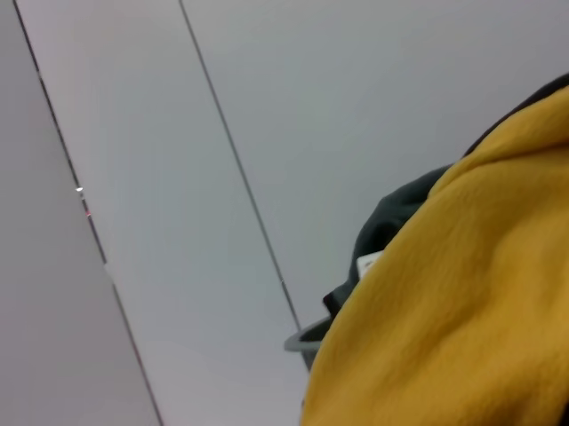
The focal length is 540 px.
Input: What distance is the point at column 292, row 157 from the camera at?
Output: 58.7 cm
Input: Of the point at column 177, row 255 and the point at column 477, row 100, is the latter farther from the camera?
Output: No
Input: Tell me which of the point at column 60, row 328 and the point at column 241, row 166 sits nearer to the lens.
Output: The point at column 241, row 166
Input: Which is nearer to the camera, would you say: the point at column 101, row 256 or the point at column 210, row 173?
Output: The point at column 210, row 173
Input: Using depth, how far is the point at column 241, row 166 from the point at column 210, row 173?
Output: 5.9 cm
